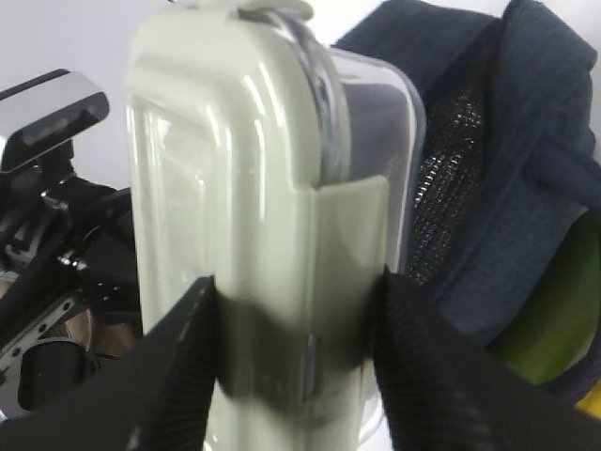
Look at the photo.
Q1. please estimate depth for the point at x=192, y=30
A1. Maybe 11.2 centimetres.

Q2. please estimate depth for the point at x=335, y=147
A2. Maybe 9.3 centimetres.

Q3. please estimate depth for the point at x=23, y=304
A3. Maybe 19.7 centimetres.

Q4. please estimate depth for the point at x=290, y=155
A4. Maybe 9.1 centimetres.

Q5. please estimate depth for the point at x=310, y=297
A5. Maybe 9.9 centimetres.

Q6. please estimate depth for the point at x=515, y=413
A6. Maybe 6.3 centimetres.

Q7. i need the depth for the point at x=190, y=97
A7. 10.7 centimetres, roughly.

